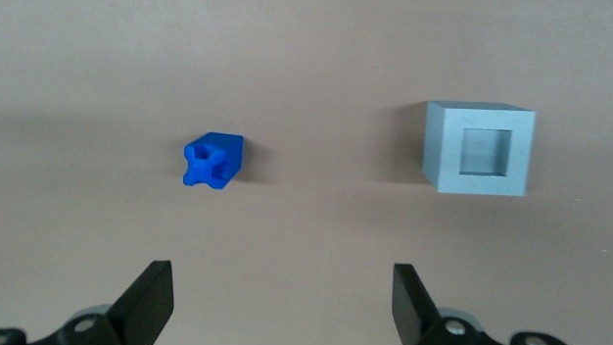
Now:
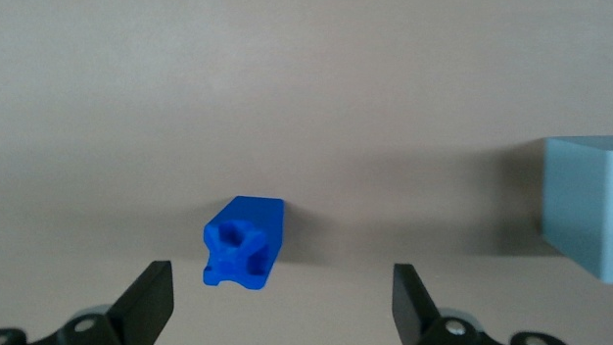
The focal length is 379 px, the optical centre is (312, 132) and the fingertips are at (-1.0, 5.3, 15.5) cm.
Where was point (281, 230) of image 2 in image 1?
[241, 158]
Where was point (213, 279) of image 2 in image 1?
[190, 181]
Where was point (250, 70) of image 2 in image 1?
[222, 40]
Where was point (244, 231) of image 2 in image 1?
[211, 150]
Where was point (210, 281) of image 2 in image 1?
[187, 182]
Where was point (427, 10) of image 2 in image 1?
[351, 3]
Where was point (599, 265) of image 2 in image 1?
[437, 181]
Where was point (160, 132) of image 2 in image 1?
[153, 84]
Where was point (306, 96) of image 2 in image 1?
[263, 62]
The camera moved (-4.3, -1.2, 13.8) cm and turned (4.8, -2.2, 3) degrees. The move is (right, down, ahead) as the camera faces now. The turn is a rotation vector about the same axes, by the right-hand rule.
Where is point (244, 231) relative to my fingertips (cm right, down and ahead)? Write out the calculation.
In image 1: (211, 150)
Lens distortion: small
Corrected for the turn = (211, 150) rotated by (-4.8, 2.2, -3) degrees = (228, 187)
Parallax in y = 187 − 231 = -44 px
Pixels from centre = 187 − 132 = 55 px
Depth = (focal length × move down − pixels from centre × move ahead) / parallax = (379 × (-1.2) − 55 × 13.8) / (-44) = (-454.8 − 759) / (-44) = -1213.8 / (-44) = 27.6 cm
Right of the camera = (x − centre x) × depth / focal length = (244 − 312) × 27.6 / 379 = -5.0 cm
Down from the camera = (y − centre y) × depth / focal length = (231 − 132) × 27.6 / 379 = 7.2 cm
From the fingertips = (right, down, depth) − fingertips = (-5.0, 7.2, 27.6) − (-1.0, 5.3, 15.5) = (-4.0, 1.9, 12.1) cm
Between the fingers? no
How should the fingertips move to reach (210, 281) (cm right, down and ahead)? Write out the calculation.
In image 1: (187, 182)
Lens distortion: small
Corrected for the turn = (187, 182) rotated by (-4.8, 2.2, -3) degrees = (205, 220)
Parallax in y = 220 − 281 = -61 px
Pixels from centre = 220 − 132 = 88 px
Depth = (focal length × move down − pixels from centre × move ahead) / parallax = (379 × (-1.2) − 88 × 13.8) / (-61) = (-454.8 − 1214.4) / (-61) = -1669.2 / (-61) = 27.4 cm
Right of the camera = (x − centre x) × depth / focal length = (210 − 312) × 27.4 / 379 = -7.4 cm
Down from the camera = (y − centre y) × depth / focal length = (281 − 132) × 27.4 / 379 = 10.8 cm
From the fingertips = (right, down, depth) − fingertips = (-7.4, 10.8, 27.4) − (-1.0, 5.3, 15.5) = (-6.4, 5.5, 11.9) cm
Between the fingers? no
